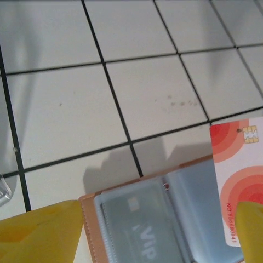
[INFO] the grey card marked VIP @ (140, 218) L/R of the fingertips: left
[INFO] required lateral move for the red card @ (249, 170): right
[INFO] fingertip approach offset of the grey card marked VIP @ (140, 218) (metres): 0.067
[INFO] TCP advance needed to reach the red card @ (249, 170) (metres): 0.049
